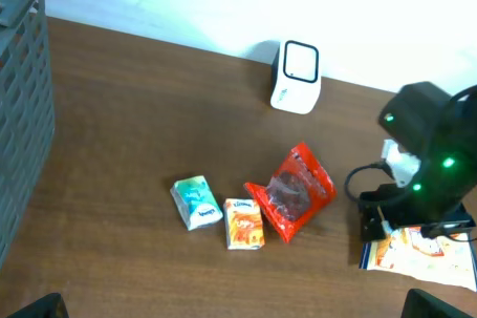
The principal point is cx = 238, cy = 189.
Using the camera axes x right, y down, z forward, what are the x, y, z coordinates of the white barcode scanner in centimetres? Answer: (11.1, -24.1, 65.7)
